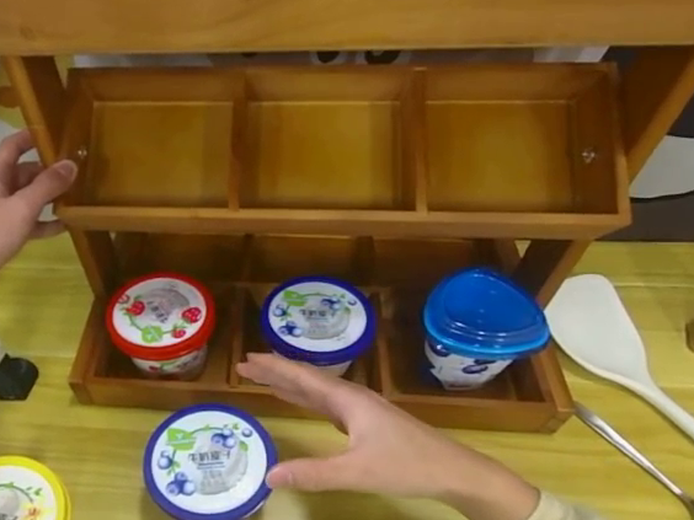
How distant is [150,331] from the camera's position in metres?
0.47

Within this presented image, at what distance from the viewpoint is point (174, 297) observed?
497 mm

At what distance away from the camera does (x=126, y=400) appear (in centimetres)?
48.7

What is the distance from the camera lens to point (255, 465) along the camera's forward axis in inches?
15.91

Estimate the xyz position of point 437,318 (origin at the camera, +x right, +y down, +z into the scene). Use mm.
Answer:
(71, 53, 497)

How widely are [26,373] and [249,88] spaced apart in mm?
282

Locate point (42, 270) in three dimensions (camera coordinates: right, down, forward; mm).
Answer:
(-357, 12, 623)

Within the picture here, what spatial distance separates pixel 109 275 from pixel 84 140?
0.17 metres

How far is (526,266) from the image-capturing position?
59.0 cm

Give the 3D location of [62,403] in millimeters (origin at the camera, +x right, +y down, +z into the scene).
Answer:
(-267, 151, 499)

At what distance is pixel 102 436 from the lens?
48.5 cm

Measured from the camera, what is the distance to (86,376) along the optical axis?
0.47 metres

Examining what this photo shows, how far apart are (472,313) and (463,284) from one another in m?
0.03

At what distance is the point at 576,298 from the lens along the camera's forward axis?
63.1 centimetres

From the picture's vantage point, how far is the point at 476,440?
1.772 feet

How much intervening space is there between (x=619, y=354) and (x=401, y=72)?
1.198ft
